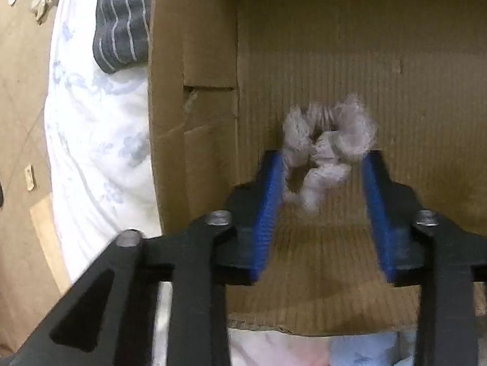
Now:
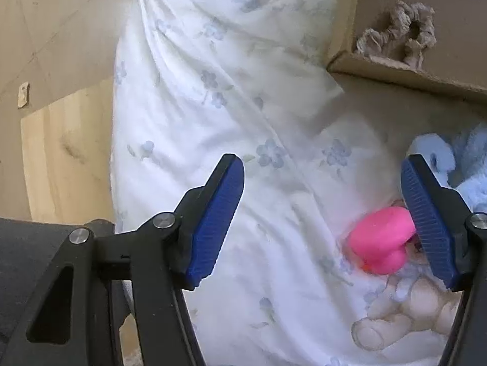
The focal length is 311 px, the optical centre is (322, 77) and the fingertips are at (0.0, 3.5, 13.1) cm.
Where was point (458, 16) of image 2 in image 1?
[412, 105]
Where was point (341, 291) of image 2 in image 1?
out of view
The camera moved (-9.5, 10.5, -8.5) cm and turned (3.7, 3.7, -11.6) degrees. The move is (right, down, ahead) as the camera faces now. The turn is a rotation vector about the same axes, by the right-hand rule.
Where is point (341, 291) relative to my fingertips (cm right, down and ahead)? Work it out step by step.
In image 1: out of view, so can't triangulate
Estimated depth ≈ 18.1 cm
Right of the camera ≈ 1.3 cm
Down from the camera ≈ 15.0 cm
Offset = (right, down, depth) - fingertips = (1.3, 15.0, 18.1) - (0.0, 3.5, 13.1) = (1.3, 11.5, 5.0) cm
Between the fingers? no
